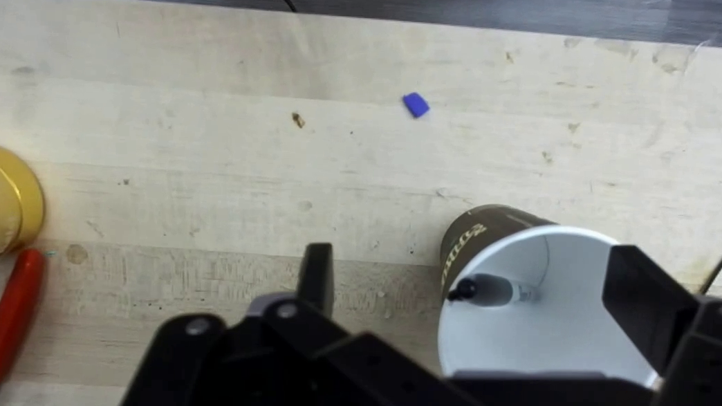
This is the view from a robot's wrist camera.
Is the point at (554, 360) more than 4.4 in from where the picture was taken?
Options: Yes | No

Yes

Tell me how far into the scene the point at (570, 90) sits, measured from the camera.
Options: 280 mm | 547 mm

280 mm

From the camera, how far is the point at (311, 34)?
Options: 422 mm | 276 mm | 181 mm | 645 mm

276 mm

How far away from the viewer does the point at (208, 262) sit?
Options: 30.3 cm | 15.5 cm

30.3 cm

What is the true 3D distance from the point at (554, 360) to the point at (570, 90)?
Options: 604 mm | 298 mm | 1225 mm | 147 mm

147 mm

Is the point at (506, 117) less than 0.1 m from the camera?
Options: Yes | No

No

